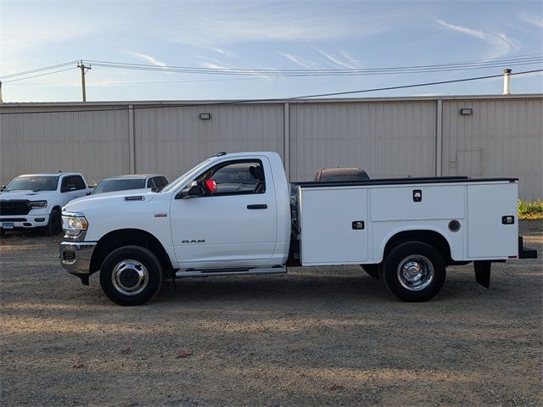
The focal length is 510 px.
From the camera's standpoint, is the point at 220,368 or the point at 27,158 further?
the point at 27,158

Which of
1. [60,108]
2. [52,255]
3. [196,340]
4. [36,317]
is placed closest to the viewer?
[196,340]

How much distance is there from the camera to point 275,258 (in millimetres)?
7133

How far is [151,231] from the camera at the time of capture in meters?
6.97

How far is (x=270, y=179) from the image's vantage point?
7164mm

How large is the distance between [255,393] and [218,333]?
5.44ft

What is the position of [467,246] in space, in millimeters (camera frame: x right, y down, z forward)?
(2697, 588, 7004)

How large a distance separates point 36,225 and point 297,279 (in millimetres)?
9223

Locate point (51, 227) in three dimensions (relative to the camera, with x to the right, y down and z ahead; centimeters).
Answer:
(-647, 71, 1499)

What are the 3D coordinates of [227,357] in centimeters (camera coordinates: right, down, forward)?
(-44, 153, 508)

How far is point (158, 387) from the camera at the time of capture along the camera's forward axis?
14.3 feet

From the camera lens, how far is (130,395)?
4.22 m

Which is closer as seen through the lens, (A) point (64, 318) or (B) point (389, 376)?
(B) point (389, 376)

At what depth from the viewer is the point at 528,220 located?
1814 centimetres

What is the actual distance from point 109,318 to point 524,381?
4749 millimetres

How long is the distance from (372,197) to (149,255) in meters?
3.13

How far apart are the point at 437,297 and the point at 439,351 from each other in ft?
7.82

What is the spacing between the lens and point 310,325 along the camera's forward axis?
240 inches

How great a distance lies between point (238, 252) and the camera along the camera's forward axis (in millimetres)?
7074

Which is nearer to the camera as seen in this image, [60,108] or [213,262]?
[213,262]

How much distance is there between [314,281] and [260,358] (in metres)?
3.77

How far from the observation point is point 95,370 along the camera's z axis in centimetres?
480

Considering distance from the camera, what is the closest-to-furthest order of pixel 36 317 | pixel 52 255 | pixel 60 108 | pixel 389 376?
pixel 389 376
pixel 36 317
pixel 52 255
pixel 60 108
